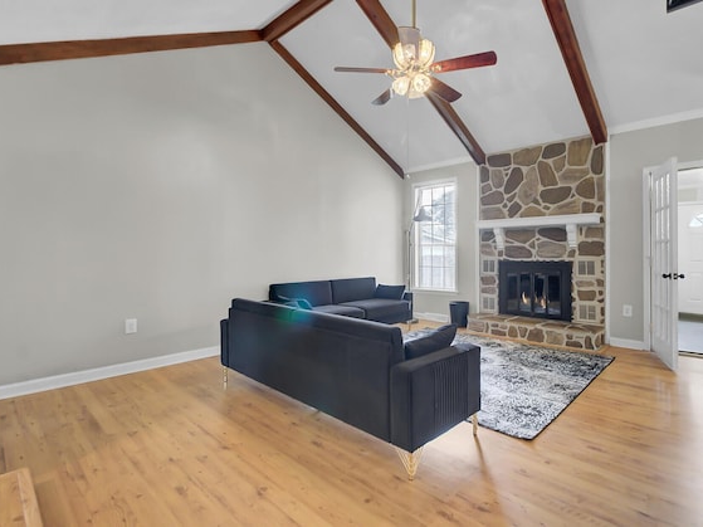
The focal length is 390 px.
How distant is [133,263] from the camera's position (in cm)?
414

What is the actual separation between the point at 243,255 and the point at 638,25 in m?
4.78

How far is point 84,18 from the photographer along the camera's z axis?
329 cm

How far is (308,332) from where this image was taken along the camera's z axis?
276 cm

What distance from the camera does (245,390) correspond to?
11.6 ft

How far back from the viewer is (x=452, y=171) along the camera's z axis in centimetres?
638

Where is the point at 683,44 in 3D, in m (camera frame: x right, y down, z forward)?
(3.15, -2.07, 3.57)

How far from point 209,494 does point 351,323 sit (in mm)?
1163

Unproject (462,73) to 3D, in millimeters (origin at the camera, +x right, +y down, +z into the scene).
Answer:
(1365, -2332, 4756)

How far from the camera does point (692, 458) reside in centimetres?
222

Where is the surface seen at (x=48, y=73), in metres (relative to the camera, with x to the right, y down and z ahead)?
(-2.72, -1.71, 3.65)

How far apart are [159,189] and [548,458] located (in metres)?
4.28

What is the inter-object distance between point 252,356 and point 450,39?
3.98m

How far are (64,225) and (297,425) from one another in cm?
286

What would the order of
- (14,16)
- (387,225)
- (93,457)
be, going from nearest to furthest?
(93,457)
(14,16)
(387,225)

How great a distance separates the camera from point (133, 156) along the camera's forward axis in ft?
13.5

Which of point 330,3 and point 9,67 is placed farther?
point 330,3

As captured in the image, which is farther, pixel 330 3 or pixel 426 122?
pixel 426 122

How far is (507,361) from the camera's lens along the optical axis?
4.16m

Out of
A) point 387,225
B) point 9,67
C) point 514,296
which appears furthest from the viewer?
point 387,225

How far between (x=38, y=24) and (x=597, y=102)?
547 centimetres

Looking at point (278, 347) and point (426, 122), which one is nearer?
point (278, 347)

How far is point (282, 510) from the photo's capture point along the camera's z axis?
1.91 m
